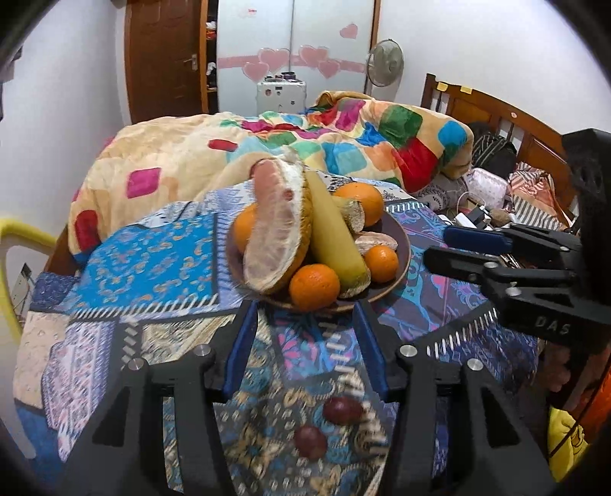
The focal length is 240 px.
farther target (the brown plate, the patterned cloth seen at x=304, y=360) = the brown plate
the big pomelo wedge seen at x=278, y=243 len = 10.9 centimeters
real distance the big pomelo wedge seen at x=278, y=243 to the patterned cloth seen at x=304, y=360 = 9.0 centimeters
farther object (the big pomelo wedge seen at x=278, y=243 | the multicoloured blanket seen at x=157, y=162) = the multicoloured blanket
